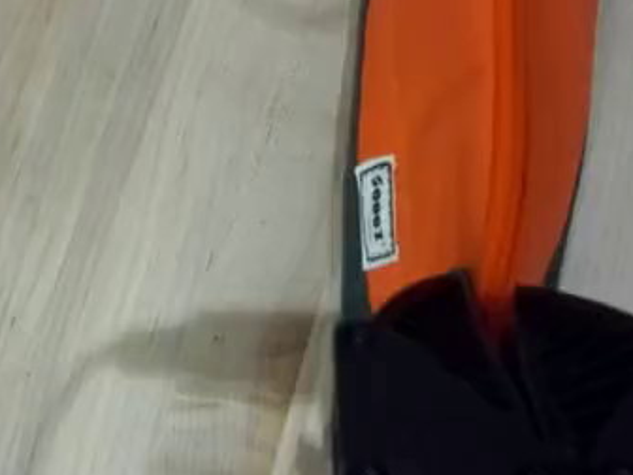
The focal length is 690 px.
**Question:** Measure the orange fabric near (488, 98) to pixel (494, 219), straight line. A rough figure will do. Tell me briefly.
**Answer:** About 0.03 meters.

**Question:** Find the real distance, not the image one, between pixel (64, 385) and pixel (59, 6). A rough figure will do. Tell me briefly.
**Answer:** Best guess: 0.16 meters.

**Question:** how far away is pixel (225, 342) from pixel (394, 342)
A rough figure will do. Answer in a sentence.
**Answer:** I get 0.15 meters.

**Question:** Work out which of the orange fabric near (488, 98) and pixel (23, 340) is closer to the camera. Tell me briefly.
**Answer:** The orange fabric near (488, 98).

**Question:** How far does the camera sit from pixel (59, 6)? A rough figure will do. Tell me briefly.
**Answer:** Somewhere near 0.31 meters.

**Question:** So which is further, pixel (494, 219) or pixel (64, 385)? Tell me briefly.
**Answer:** Looks like pixel (64, 385).

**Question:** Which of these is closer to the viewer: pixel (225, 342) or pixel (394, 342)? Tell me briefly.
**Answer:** Pixel (394, 342), by the look of it.

